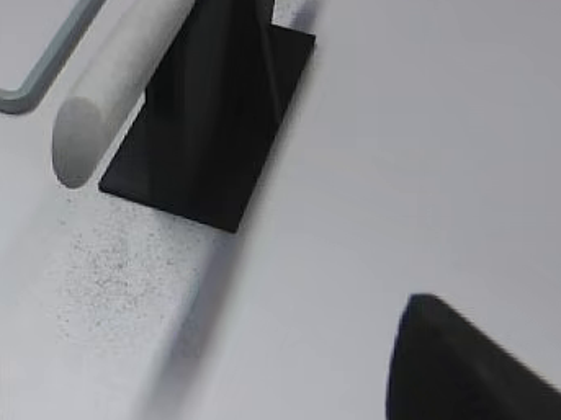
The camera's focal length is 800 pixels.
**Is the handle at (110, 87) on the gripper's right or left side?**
left

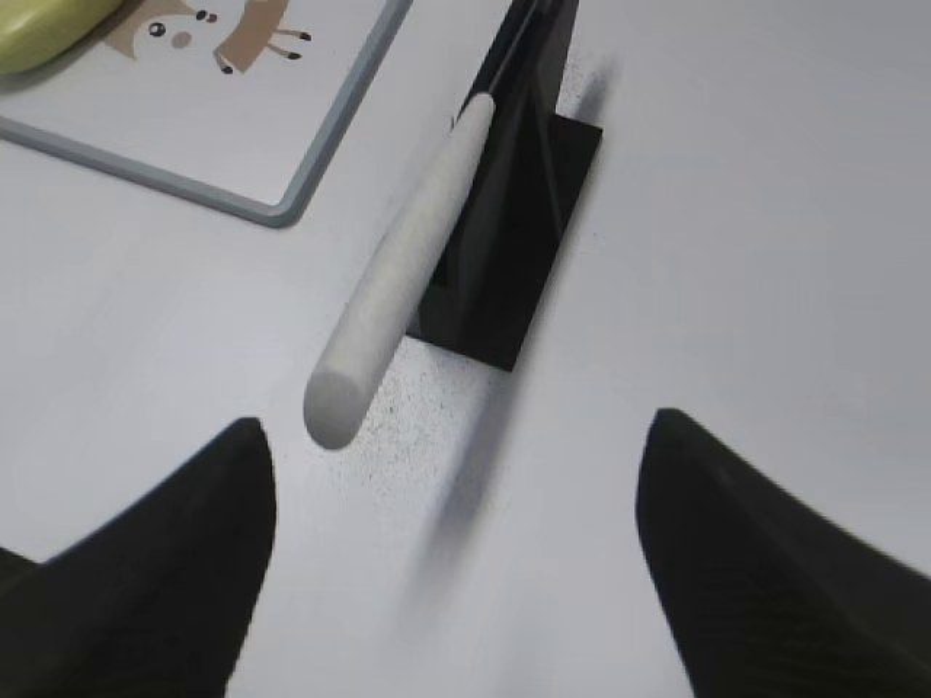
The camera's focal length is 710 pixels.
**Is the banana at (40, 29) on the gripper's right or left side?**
left

